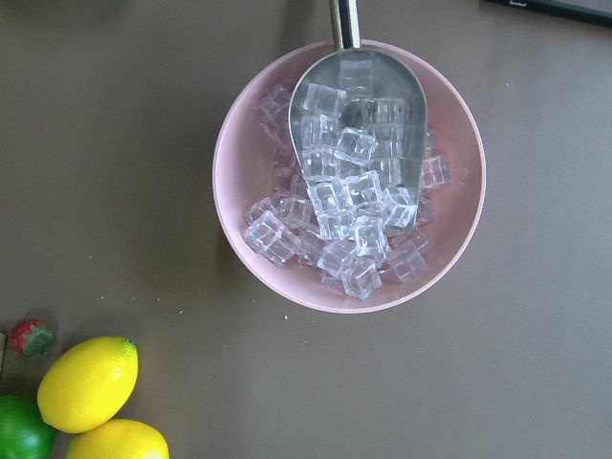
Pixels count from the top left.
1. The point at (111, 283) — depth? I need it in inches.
16.1 inches
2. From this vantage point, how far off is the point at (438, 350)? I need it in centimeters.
42.5 centimeters
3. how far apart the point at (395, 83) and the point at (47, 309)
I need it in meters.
0.363 meters
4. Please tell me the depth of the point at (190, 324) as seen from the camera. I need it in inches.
16.3 inches
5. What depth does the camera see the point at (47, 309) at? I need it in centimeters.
40.7 centimeters
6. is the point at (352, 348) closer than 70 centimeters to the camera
Yes
